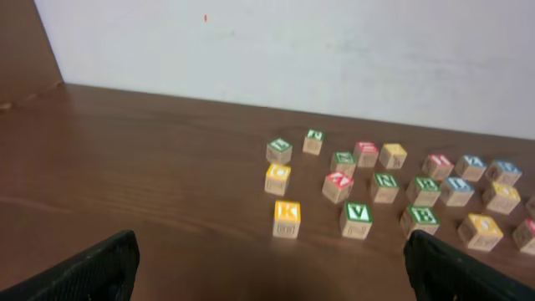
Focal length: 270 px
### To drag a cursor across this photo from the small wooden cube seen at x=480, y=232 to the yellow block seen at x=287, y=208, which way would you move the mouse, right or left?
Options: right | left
left

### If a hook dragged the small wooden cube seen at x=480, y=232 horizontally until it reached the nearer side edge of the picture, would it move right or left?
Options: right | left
right

